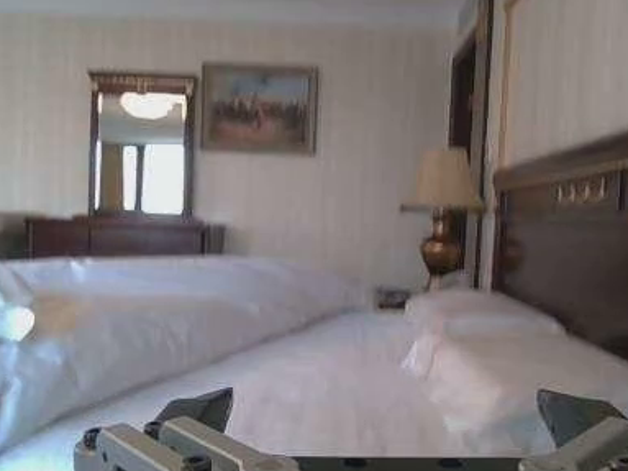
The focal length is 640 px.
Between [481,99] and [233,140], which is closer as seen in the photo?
[481,99]

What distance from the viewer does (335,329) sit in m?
2.163

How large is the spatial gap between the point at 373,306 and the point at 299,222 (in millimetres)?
1910

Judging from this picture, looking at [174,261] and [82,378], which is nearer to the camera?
[82,378]

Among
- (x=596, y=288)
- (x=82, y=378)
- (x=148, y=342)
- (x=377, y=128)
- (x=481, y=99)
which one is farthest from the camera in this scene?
(x=377, y=128)

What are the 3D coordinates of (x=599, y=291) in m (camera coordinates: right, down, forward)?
(0.741, 0.145, 1.616)

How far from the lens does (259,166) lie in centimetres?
446.9

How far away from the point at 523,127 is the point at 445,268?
2.811 feet

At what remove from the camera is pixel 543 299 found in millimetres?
2066

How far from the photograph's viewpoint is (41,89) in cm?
451.6

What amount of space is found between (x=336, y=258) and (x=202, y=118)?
1.323 m

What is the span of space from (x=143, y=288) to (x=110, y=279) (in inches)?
3.14

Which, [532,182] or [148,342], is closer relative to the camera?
[148,342]

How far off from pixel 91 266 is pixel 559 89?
5.150 feet

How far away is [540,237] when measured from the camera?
213.4 centimetres

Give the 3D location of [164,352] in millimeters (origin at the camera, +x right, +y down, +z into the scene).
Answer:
(-320, 253, 1408)

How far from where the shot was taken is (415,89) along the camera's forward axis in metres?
4.411

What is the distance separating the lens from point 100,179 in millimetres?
4485

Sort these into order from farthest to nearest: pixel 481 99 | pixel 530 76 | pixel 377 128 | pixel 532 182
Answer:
1. pixel 377 128
2. pixel 481 99
3. pixel 530 76
4. pixel 532 182

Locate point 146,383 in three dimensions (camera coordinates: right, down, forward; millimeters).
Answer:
(-344, 307, 1348)

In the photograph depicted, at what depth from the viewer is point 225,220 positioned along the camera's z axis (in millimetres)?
4488

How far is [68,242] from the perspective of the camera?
13.327ft

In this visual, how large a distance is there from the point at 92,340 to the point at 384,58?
3581mm
